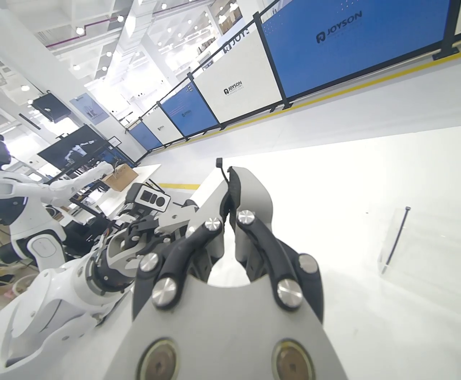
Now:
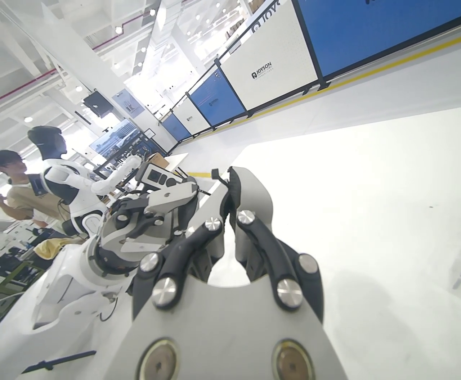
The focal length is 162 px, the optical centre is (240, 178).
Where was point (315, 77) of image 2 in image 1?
[280, 98]
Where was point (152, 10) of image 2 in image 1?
[120, 17]
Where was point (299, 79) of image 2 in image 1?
[266, 98]
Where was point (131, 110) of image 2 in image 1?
[93, 116]
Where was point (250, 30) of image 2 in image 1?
[222, 50]
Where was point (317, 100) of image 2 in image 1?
[282, 118]
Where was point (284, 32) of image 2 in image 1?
[253, 57]
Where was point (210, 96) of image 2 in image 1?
[183, 108]
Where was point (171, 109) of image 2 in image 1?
[140, 117]
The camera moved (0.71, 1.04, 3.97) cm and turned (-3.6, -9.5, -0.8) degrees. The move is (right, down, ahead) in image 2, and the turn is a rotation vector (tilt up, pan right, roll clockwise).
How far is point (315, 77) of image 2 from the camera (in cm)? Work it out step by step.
Match in image 1: (280, 98)
Lens distortion: small
Corrected for the turn = (280, 98) rotated by (3.6, 9.5, 0.8) degrees = (313, 80)
Shift in y = 80 - 77 = 3 px, too small to triangulate
Estimated depth ≈ 215.5 cm
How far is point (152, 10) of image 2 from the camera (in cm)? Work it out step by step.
Match in image 1: (120, 17)
Lens distortion: small
Corrected for the turn = (120, 17) rotated by (3.6, 9.5, 0.8) degrees = (154, 12)
Shift in x = 154 - 152 = 2 px, too small to triangulate
Estimated depth ≈ 394.1 cm
